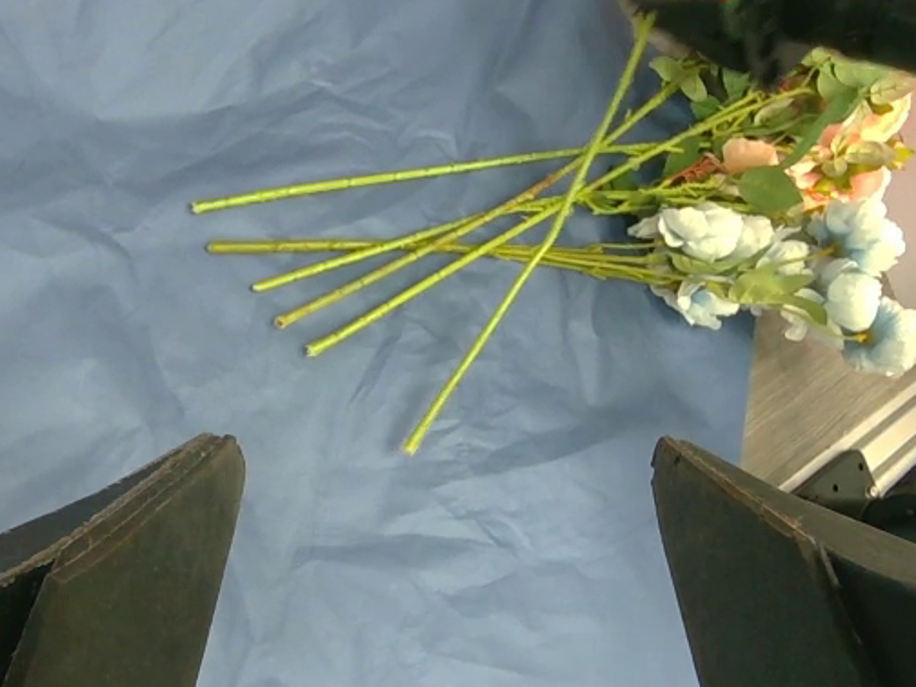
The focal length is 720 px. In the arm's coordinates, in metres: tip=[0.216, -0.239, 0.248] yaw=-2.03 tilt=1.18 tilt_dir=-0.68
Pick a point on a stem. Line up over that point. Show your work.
Stem: pixel (647, 20)
Going straight down, the gripper lands at: (226, 507)
Offset right in the image ≈ 0.221 m
Offset up in the image ≈ 0.304 m
Image right, in the arm's axes = (cos(yaw), sin(yaw)) = (cos(-2.03), sin(-2.03)) = (-0.443, -0.896)
Image up, in the arm's axes = (-sin(yaw), cos(yaw)) = (0.896, -0.443)
Move = offset right · image right + offset up · image up = 0.221 · (-0.443, -0.896) + 0.304 · (0.896, -0.443) = (0.174, -0.333) m
New position = tip + move = (0.216, -0.239) + (0.174, -0.333) = (0.390, -0.572) m
Distance to move = √(0.174² + (-0.333)²) = 0.376 m
Lined up before moving (within 0.02 m)? 0.376 ≥ 0.02, so no
